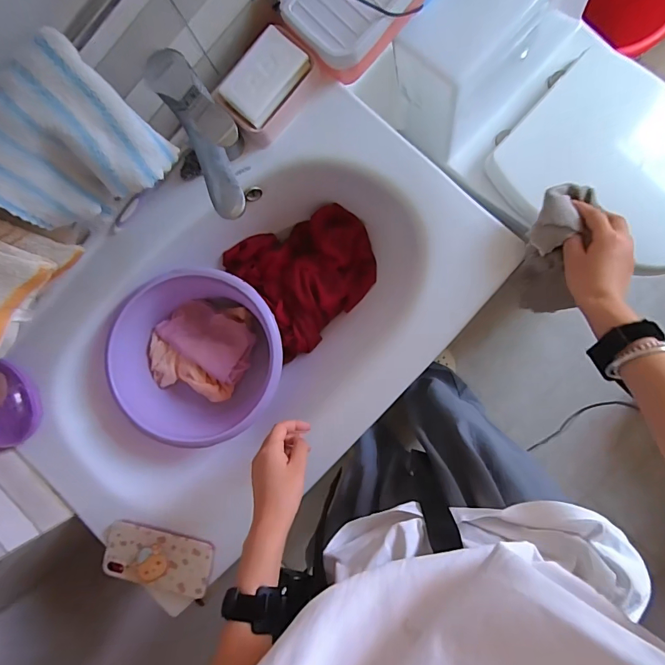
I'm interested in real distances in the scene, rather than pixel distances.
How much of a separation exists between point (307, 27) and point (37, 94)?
33.0 centimetres

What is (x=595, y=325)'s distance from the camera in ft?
1.429

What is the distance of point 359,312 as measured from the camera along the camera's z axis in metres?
0.645

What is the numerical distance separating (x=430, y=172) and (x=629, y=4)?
43.32 inches

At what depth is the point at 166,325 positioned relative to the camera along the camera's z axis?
26.29 inches

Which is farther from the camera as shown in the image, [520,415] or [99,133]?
[520,415]

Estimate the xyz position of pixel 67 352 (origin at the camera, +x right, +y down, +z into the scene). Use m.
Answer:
(-0.396, 0.029, 0.619)

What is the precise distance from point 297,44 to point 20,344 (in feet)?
1.836

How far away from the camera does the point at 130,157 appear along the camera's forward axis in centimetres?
38.5

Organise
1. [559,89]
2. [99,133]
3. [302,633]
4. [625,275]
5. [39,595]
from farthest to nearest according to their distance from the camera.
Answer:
[559,89]
[39,595]
[625,275]
[99,133]
[302,633]

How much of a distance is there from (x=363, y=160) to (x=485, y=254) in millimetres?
212

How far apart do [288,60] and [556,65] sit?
0.714 m

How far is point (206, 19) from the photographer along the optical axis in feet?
1.620

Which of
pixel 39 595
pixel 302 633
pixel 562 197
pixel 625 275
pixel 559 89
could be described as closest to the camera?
pixel 302 633

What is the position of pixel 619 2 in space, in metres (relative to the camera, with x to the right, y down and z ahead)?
(0.784, -0.902, 1.132)

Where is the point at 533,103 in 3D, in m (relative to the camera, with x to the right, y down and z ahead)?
(0.456, -0.520, 0.940)

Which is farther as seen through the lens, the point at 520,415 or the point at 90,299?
the point at 520,415

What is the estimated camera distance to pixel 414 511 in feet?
1.405

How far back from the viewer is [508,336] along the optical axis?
1.255m

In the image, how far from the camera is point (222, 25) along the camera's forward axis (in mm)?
513

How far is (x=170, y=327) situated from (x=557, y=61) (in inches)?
38.90

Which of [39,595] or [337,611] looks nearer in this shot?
[337,611]

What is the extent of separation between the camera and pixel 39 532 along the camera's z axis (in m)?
0.542
